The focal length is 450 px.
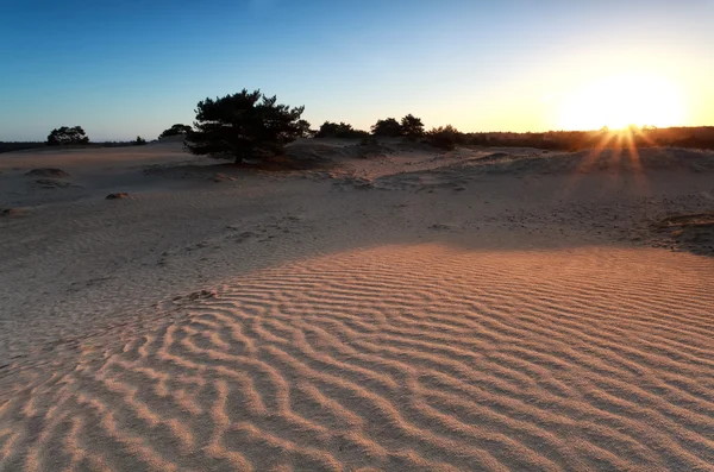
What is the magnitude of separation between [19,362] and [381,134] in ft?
117

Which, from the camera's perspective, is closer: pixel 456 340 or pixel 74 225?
pixel 456 340

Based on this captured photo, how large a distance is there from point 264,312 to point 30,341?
9.57ft

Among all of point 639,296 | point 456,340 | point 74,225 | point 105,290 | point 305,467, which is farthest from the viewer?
point 74,225

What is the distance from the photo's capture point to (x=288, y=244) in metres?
9.96

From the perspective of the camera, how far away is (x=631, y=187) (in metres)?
13.8

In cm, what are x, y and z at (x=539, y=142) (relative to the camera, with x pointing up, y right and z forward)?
(769, 1494, 3694)

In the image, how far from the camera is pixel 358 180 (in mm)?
18297

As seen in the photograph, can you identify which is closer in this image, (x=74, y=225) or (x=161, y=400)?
(x=161, y=400)

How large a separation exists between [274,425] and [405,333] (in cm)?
169

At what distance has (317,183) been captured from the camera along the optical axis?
18656mm

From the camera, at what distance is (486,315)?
4.60 meters

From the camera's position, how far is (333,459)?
2564mm

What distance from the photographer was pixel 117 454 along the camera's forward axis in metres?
2.77

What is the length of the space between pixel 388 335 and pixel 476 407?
138 cm

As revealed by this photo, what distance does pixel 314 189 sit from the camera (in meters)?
17.4

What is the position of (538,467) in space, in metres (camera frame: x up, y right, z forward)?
(-1.23, 0.96, 2.38)

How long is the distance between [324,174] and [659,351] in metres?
18.0

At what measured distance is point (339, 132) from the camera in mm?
40594

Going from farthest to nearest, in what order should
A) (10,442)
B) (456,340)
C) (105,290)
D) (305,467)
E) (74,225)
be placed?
(74,225) > (105,290) > (456,340) > (10,442) > (305,467)

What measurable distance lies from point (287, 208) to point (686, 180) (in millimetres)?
12663

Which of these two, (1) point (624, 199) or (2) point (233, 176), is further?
(2) point (233, 176)

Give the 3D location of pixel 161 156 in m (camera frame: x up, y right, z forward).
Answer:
(4.99, -12.25, 28.27)
